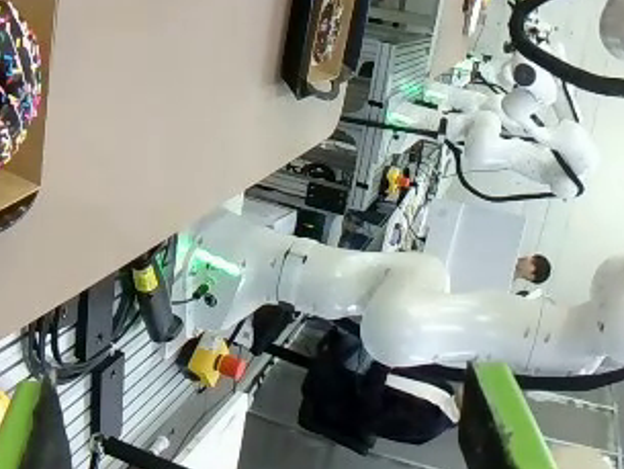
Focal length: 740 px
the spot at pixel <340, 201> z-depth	2797 mm
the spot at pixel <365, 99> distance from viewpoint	2744 mm
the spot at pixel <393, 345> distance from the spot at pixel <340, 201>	1791 mm
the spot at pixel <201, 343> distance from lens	1237 mm
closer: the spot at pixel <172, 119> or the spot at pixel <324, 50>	The spot at pixel <172, 119>
